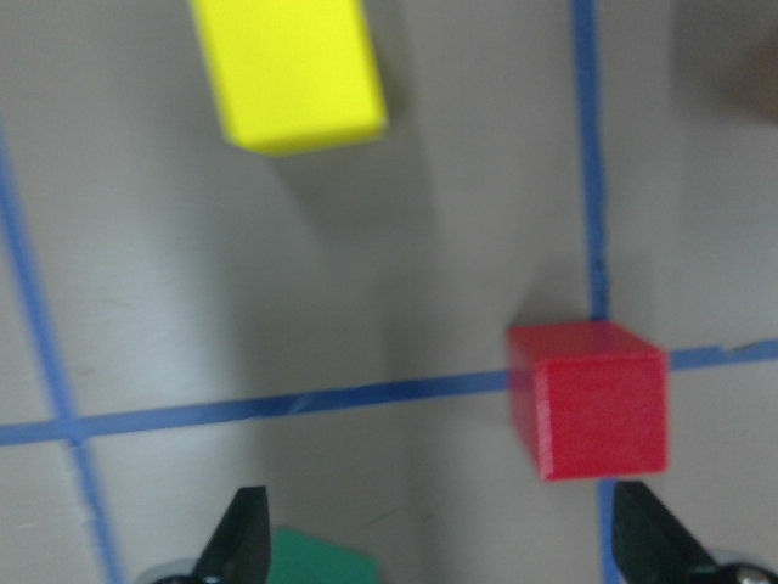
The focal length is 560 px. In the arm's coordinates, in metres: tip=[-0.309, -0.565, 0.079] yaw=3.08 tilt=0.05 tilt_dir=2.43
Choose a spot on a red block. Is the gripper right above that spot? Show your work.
Red block: at (587, 380)
Where the gripper would land: (413, 392)
Gap right in the picture ~ 0.059 m
Gap up in the picture ~ 0.019 m
Picture right, in the arm's axes = (cos(yaw), sin(yaw)) = (cos(3.08), sin(3.08)) = (-0.998, 0.062)
Picture up, in the arm's axes = (-sin(yaw), cos(yaw)) = (-0.062, -0.998)
Move = gap right * picture right + gap up * picture up = 0.059 * (-0.998, 0.062) + 0.019 * (-0.062, -0.998) = (-0.060, -0.015) m
New position = tip + move = (-0.309, -0.565) + (-0.060, -0.015) = (-0.369, -0.580) m
Distance to move = sqrt((-0.060)**2 + (-0.015)**2) = 0.062 m
Lined up (within 0.02 m)? 0.062 >= 0.02, so no
